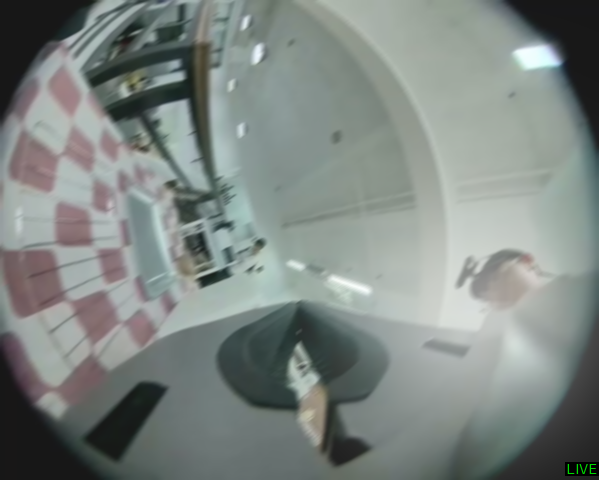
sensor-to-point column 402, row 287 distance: 2.31 m
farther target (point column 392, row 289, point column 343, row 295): point column 343, row 295
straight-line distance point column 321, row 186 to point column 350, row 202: 1.02 m
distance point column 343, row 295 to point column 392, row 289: 1.07 m
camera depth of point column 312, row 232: 4.61 m
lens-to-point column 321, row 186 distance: 3.64 m
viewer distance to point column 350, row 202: 3.01 m
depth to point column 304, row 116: 3.19 m
